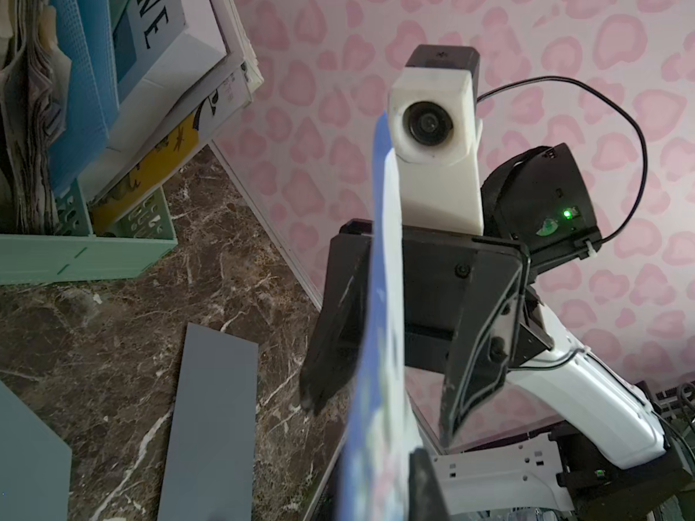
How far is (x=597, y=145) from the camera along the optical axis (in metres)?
0.559

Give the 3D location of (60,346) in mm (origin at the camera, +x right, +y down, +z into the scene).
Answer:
(-274, 77, 433)

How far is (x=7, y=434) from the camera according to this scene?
368 mm

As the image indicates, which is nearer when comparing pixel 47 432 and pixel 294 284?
pixel 47 432

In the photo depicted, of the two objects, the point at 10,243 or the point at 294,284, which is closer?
the point at 10,243

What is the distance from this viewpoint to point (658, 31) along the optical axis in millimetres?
479

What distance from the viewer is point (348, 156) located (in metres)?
0.720

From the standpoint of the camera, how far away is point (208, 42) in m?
0.340

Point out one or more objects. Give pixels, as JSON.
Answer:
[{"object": "white blue-backed letter paper", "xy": [387, 274]}]

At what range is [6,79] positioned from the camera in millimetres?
258

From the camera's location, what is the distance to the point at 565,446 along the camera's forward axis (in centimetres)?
41.4

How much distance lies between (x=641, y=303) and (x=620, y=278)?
0.058 meters

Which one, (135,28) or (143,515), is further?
(143,515)

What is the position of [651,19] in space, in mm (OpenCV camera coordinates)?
(425, -317, 477)

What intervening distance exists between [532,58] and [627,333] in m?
0.481

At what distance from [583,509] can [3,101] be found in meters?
0.564

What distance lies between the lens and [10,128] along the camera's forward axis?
28.7 cm

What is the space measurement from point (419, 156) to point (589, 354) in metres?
0.281
